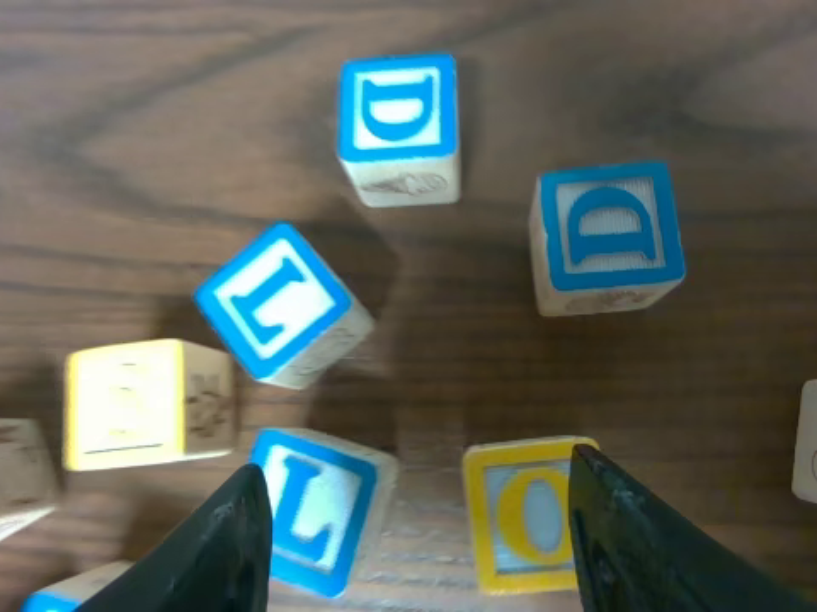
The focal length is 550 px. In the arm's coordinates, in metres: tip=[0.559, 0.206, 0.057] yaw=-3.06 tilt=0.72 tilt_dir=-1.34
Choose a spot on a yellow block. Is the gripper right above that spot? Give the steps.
Yellow block: at (508, 468)
Where the gripper would land: (431, 491)
Error right in the picture: about 0.019 m
Error up in the picture: about 0.006 m
Picture right, in the arm's axes = (cos(yaw), sin(yaw)) = (cos(-3.06), sin(-3.06)) = (-0.997, -0.082)
Picture up, in the arm's axes = (-sin(yaw), cos(yaw)) = (0.082, -0.997)
Move = error right * picture right + error up * picture up = 0.019 * (-0.997, -0.082) + 0.006 * (0.082, -0.997) = (-0.018, -0.008) m
Goal = tip + move = (0.559, 0.206) + (-0.018, -0.008) = (0.541, 0.198) m
Distance to move = sqrt((-0.018)^2 + (-0.008)^2) = 0.01970 m
Lined up (within 0.02 m)? 0.01970 < 0.02, so yes
